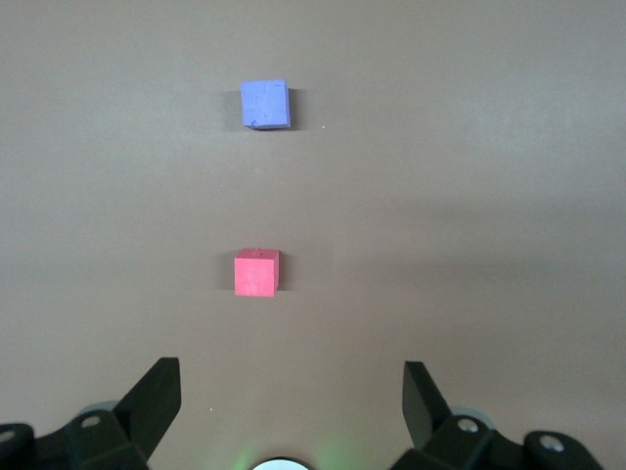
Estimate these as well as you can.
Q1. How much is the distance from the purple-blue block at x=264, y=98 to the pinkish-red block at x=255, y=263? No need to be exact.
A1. 23 cm

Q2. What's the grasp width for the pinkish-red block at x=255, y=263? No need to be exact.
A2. 6 cm

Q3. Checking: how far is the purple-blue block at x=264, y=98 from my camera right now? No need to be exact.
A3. 52 cm

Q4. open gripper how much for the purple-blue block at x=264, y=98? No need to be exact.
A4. 6 cm

